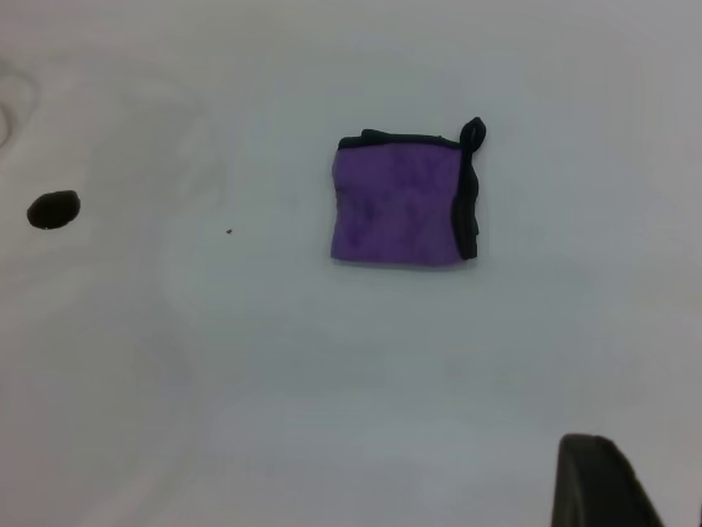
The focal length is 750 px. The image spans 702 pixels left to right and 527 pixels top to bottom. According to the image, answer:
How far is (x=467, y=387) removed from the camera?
0.506m

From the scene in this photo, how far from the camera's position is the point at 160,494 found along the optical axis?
0.487m

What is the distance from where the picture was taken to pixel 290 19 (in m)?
0.725

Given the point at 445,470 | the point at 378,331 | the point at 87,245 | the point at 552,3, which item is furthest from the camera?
the point at 552,3

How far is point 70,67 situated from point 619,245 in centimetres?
51.5

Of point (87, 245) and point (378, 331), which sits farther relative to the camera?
point (87, 245)

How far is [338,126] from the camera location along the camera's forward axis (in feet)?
2.120

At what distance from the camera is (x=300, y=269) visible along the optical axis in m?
0.571

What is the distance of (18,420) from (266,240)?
0.710 feet

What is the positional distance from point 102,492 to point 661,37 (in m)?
0.577

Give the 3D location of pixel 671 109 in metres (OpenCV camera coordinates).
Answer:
(0.260, -0.124, 0.619)

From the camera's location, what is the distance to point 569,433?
482mm

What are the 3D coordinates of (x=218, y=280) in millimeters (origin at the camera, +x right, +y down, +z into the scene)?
(-101, 13, 573)

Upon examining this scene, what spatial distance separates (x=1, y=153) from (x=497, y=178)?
0.425 meters

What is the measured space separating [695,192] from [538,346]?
0.180 metres

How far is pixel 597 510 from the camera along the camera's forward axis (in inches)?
3.77

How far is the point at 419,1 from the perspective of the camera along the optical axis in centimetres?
72.1

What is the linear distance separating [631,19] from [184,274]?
45.0cm

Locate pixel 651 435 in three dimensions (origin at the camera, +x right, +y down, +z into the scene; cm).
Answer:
(18.9, 10.9, 47.6)

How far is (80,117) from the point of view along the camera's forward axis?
2.234ft

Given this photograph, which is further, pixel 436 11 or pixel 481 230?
pixel 436 11

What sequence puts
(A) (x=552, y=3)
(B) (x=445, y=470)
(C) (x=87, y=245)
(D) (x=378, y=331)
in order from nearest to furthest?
(B) (x=445, y=470) < (D) (x=378, y=331) < (C) (x=87, y=245) < (A) (x=552, y=3)
